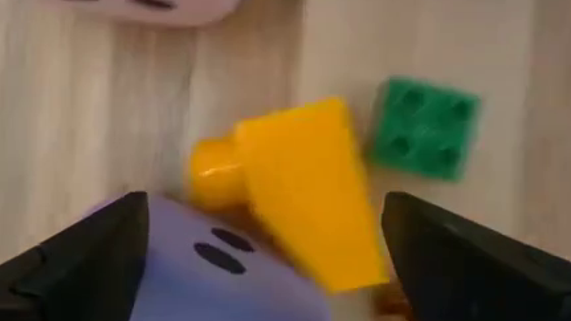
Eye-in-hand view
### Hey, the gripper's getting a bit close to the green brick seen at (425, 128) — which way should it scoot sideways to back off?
left

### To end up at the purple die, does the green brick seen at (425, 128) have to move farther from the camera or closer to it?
closer

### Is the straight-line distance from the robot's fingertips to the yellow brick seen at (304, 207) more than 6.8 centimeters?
No

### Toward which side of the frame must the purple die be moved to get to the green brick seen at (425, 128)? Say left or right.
right

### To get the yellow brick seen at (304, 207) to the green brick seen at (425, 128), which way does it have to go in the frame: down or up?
up

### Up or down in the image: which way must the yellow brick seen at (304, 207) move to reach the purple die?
down

